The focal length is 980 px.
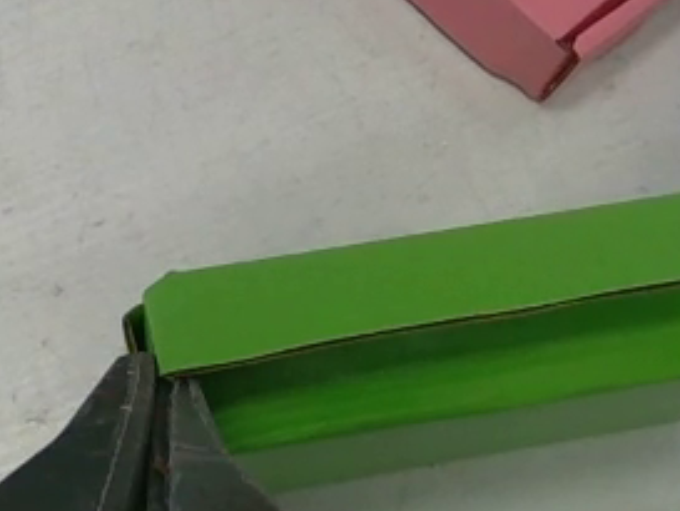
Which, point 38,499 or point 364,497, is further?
point 364,497

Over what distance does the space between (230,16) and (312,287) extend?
140 millimetres

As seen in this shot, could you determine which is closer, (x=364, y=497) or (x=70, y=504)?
(x=70, y=504)

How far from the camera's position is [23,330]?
0.227m

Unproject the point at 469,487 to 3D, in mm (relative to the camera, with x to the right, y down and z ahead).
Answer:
(29, 54, 232)

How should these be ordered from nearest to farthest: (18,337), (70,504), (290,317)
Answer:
(70,504) < (290,317) < (18,337)

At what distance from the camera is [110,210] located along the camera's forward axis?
241mm

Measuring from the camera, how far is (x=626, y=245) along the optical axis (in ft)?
0.518

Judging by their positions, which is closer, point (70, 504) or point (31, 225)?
point (70, 504)

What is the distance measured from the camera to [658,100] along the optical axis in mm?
278

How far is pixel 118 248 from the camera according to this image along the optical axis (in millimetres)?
238

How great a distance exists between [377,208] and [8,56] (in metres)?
0.105

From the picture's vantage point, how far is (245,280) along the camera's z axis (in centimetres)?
14.7

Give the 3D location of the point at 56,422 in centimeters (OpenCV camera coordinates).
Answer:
(-6.6, 3.9, 22.1)

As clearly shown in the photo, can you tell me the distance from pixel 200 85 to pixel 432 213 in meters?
0.069

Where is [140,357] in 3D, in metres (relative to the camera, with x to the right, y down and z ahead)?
(-0.029, 0.015, 0.140)

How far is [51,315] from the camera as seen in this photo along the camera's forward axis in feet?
0.753

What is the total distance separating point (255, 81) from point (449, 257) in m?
0.123

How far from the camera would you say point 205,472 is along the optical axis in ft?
0.320

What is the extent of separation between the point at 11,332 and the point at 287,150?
0.084m

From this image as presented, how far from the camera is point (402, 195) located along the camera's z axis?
25.6 centimetres

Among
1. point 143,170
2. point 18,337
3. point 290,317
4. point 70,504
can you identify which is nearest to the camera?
point 70,504

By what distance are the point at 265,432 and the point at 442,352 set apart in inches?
1.20
